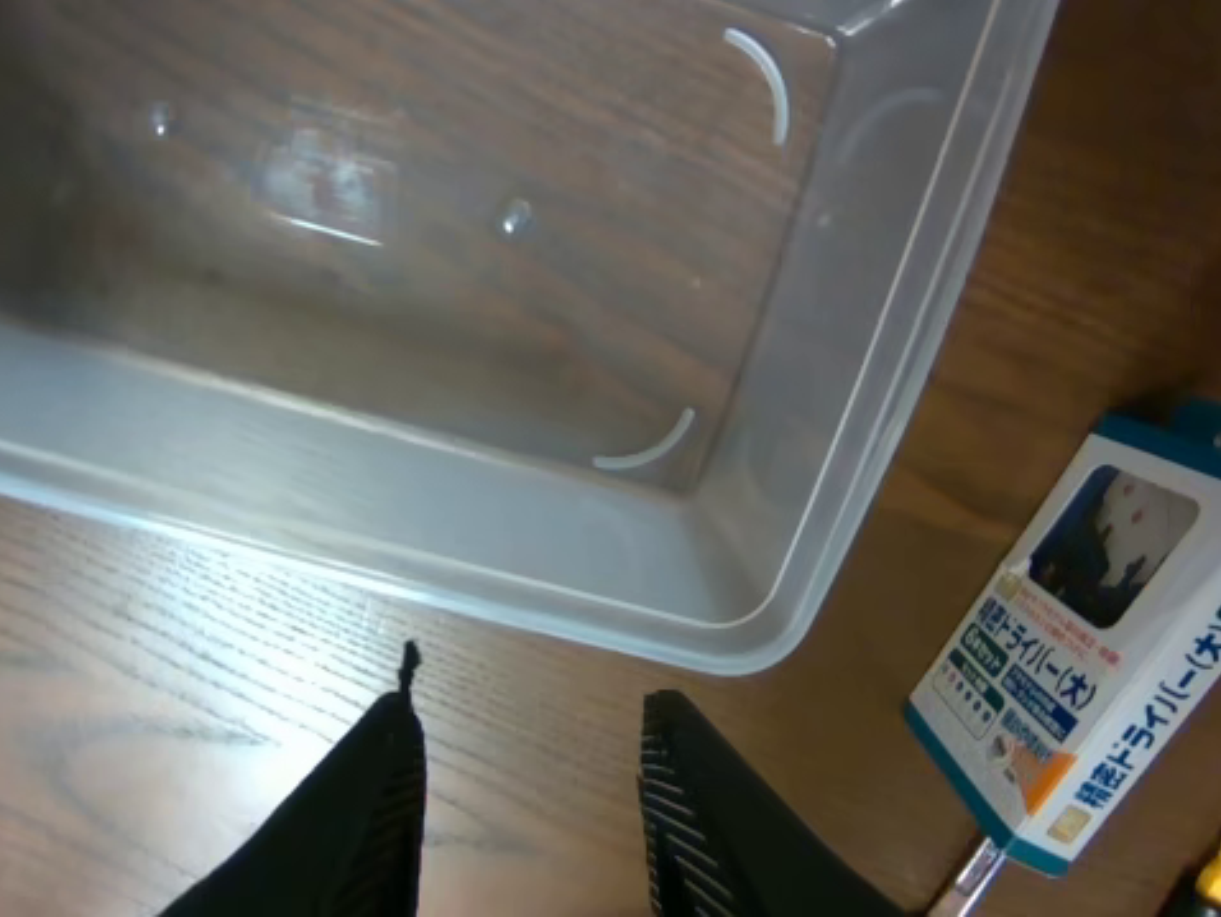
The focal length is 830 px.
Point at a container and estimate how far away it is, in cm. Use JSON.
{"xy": [420, 292], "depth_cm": 27.9}
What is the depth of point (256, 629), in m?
0.31
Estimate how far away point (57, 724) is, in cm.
32.4
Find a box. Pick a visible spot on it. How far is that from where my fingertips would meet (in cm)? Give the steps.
Where the fingertips would meet: at (527, 758), depth ≈ 9.5 cm
Box: at (1196, 507), depth ≈ 23.2 cm
Ahead = object depth - fingertip depth = 23.2 - 9.5 = 13.7 cm
Right of the fingertips ≈ 18.9 cm
Down from the fingertips ≈ -2.0 cm
Distance = √(ahead² + right² + down²) = √(13.7² + 18.9² + (-2.0)²) = 23.4 cm
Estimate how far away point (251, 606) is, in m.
0.31
